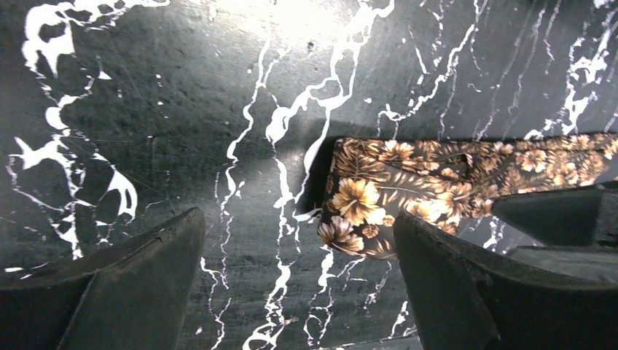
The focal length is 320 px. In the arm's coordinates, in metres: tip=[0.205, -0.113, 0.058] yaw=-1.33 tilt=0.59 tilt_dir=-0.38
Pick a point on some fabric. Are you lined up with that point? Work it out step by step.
Fabric: pixel (441, 180)
Going straight down, the gripper lands at: (271, 179)
Gap right in the image ~ 0.086 m
Gap up in the image ~ 0.005 m
Image right, in the arm's axes = (cos(yaw), sin(yaw)) = (cos(-1.33), sin(-1.33)) = (0.238, -0.971)
Image up, in the arm's axes = (-sin(yaw), cos(yaw)) = (0.971, 0.238)
Move = gap right * image right + gap up * image up = 0.086 * (0.238, -0.971) + 0.005 * (0.971, 0.238) = (0.025, -0.082) m
New position = tip + move = (0.205, -0.113) + (0.025, -0.082) = (0.230, -0.195) m
Length of the move = sqrt(0.025**2 + (-0.082)**2) = 0.086 m
Lined up (within 0.02 m)? 0.086 >= 0.02, so no
